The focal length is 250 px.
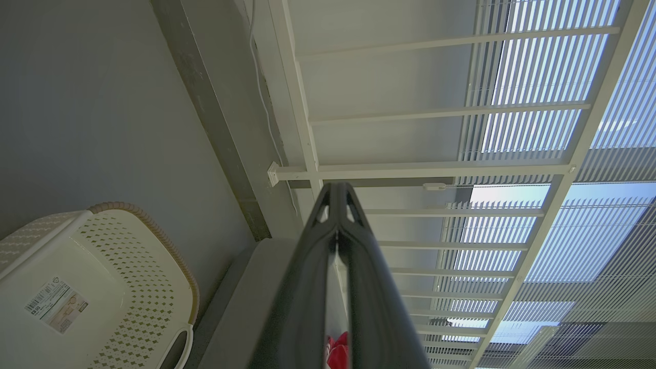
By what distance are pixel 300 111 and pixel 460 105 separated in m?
0.604

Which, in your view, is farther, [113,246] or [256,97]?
[256,97]

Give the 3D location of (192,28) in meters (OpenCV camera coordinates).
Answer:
(-0.308, -0.334, 0.553)

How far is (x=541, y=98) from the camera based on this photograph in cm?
81.4

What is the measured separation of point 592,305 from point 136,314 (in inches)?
82.83

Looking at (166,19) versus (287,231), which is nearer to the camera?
(166,19)

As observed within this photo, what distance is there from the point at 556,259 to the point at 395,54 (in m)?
1.244

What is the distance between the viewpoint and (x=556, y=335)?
1515mm

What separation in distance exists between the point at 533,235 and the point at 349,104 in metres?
0.864

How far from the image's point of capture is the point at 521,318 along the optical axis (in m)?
1.453

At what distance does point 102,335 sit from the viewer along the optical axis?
41.0 centimetres

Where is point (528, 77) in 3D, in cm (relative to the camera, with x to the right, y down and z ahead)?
(65.9, -32.4, 79.6)

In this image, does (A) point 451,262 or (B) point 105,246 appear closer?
(B) point 105,246

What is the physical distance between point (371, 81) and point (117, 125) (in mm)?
780

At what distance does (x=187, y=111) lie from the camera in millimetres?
631

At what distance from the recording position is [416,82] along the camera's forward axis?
0.911m

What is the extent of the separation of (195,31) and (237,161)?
0.345 m

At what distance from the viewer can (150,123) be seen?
52.9 centimetres

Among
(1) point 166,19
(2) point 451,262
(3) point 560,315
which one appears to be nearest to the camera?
(1) point 166,19

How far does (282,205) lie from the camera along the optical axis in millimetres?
1054

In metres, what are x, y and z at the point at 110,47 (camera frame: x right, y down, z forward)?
(-0.405, -0.238, 0.442)

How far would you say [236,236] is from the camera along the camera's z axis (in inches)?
32.68

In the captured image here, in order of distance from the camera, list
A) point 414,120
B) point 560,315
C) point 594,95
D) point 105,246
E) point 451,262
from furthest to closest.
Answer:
point 560,315 → point 451,262 → point 414,120 → point 594,95 → point 105,246
